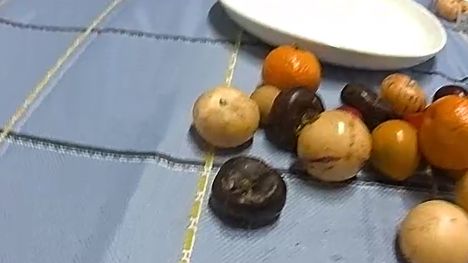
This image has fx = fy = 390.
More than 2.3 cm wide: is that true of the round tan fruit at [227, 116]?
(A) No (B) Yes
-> (B) Yes
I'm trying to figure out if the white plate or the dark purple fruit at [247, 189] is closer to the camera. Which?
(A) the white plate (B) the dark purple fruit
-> (B) the dark purple fruit
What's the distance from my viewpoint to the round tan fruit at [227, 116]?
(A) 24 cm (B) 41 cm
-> (A) 24 cm
